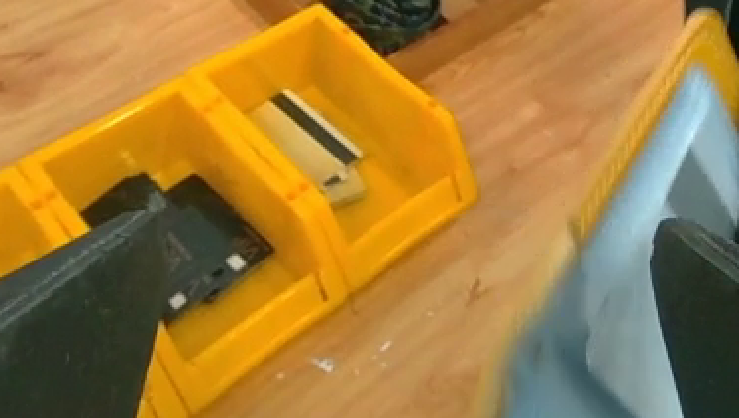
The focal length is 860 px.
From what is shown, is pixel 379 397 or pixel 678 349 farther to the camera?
pixel 379 397

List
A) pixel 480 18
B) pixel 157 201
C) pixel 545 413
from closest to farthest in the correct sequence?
pixel 545 413
pixel 157 201
pixel 480 18

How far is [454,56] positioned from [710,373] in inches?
23.97

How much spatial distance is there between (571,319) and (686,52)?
60 mm

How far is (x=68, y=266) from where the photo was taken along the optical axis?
0.381 feet

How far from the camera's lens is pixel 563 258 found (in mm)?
156

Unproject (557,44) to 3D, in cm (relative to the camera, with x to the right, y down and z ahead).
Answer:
(16.6, -14.5, 73.8)

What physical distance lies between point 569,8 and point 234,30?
11.92 inches

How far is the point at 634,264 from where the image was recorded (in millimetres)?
160

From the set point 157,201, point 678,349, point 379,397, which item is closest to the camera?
point 678,349

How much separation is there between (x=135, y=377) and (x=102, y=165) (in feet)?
1.487

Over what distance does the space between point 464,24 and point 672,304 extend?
580 mm

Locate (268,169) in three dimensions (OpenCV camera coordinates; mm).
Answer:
(-63, -26, 540)

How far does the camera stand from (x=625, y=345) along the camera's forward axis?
16.2 cm

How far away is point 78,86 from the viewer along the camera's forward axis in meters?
0.658

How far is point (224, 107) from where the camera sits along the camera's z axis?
1.837 ft

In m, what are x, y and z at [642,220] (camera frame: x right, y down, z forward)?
(0.052, 0.002, 0.160)

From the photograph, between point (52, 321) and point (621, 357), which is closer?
point (52, 321)

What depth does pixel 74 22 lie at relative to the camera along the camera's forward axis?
69.4 centimetres

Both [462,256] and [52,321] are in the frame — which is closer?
[52,321]

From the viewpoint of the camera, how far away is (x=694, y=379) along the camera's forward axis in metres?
0.127

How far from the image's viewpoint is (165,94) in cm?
56.4
